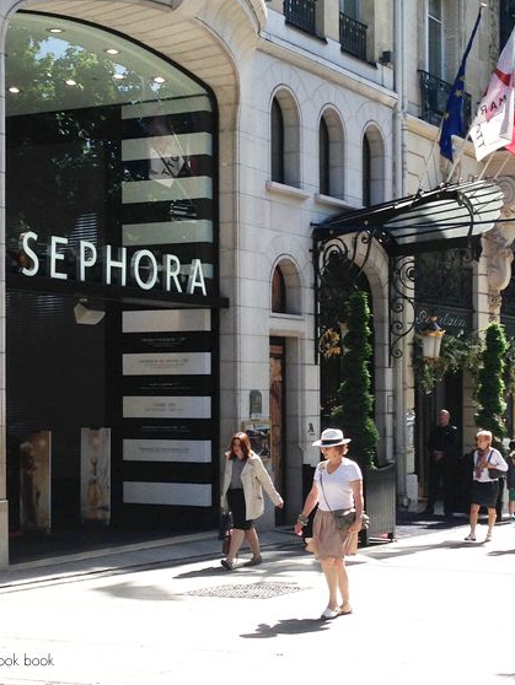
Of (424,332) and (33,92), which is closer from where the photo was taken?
(33,92)

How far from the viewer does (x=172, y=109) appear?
2088cm

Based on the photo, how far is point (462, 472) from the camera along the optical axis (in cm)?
2415

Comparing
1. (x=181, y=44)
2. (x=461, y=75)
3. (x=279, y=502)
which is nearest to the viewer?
(x=279, y=502)

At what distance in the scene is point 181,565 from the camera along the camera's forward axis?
679 inches

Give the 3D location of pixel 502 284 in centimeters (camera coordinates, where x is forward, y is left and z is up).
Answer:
(3051, -520, 124)

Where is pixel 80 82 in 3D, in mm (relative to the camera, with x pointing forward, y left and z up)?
(19606, 2439, 3581)

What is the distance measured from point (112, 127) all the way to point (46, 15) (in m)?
3.14

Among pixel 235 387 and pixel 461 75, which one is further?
pixel 461 75

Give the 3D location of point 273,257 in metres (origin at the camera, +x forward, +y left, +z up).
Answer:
(22.16, -0.25, 1.32)

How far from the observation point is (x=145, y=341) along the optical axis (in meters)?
21.6

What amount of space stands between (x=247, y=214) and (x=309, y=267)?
2311 millimetres

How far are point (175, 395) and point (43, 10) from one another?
650 cm

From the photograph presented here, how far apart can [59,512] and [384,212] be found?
707 cm

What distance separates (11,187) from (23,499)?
4.56m

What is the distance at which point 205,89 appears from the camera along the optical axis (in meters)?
21.1

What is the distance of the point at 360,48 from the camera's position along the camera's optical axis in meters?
25.5

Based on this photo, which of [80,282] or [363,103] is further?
[363,103]

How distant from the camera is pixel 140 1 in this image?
18.0m

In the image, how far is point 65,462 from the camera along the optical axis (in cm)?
2296

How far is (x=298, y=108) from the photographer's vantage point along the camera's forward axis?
2286cm

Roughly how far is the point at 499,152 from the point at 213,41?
1184 centimetres

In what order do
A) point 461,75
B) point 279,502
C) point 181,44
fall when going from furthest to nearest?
point 461,75
point 181,44
point 279,502
